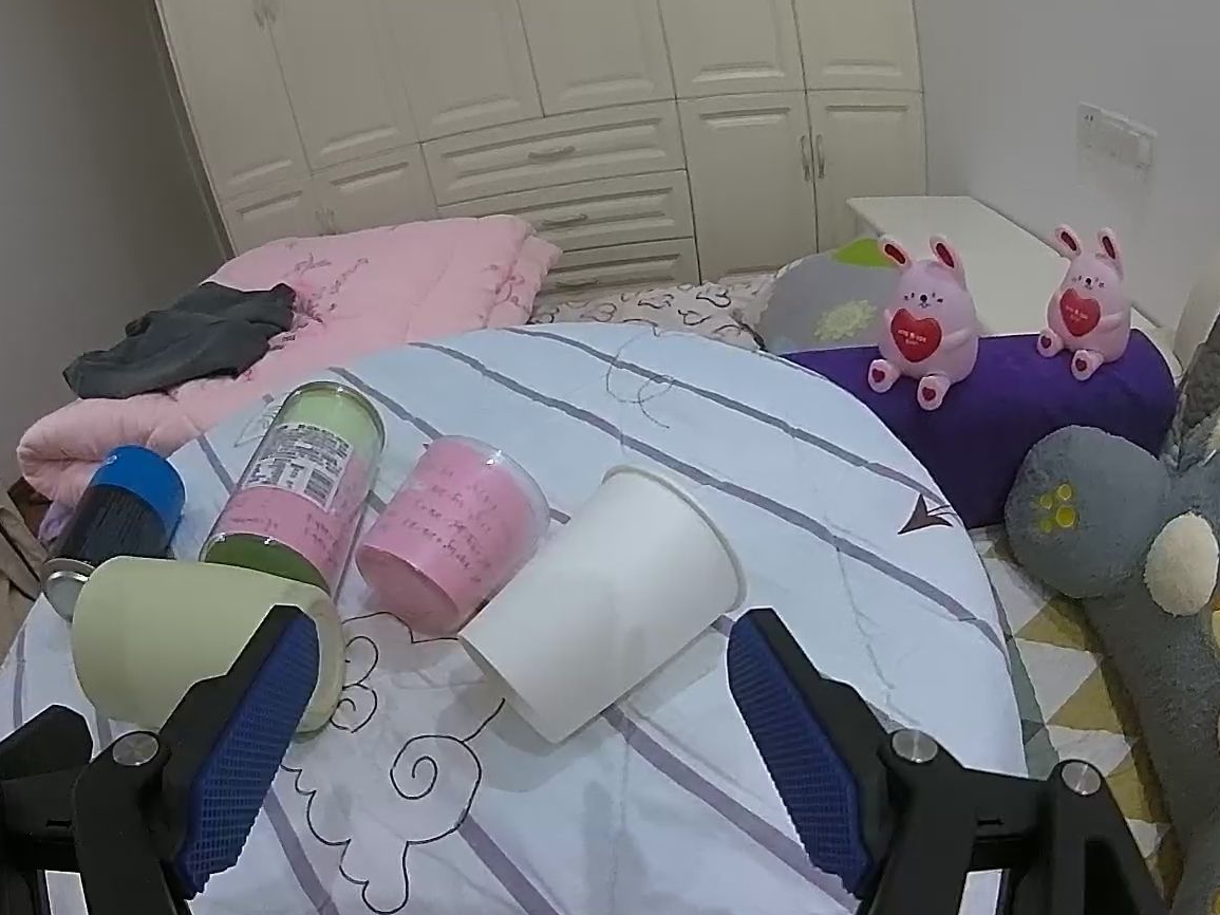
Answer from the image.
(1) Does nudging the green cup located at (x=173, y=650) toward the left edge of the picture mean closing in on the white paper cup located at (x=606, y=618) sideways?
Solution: No.
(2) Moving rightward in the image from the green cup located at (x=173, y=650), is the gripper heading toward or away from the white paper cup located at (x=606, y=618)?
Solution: Toward.
